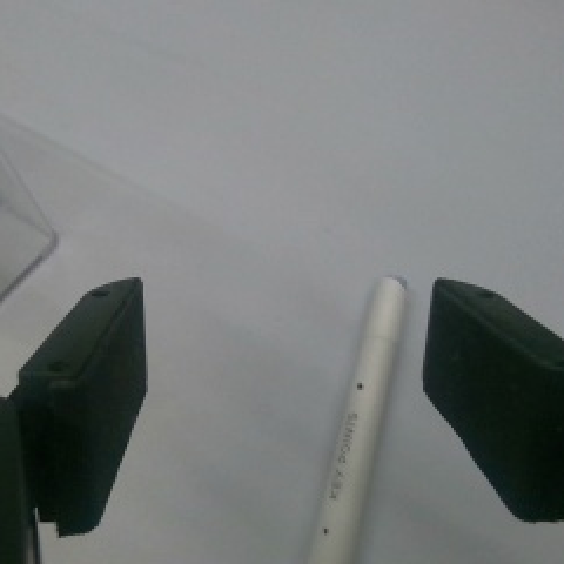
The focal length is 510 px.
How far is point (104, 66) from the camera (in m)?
0.284
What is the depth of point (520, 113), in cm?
23.8
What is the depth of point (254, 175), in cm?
23.5
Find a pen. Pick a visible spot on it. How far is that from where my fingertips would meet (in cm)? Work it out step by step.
Where the fingertips would meet: pixel (272, 321), depth ≈ 11.2 cm
Pen: pixel (360, 424), depth ≈ 16.4 cm
Forward = object depth - fingertip depth = 16.4 - 11.2 = 5.2 cm
Right of the fingertips ≈ 3.3 cm
Down from the fingertips ≈ 3.7 cm
Total distance = sqrt(forward^2 + right^2 + down^2) = sqrt(5.2^2 + 3.3^2 + 3.7^2) = 7.2 cm
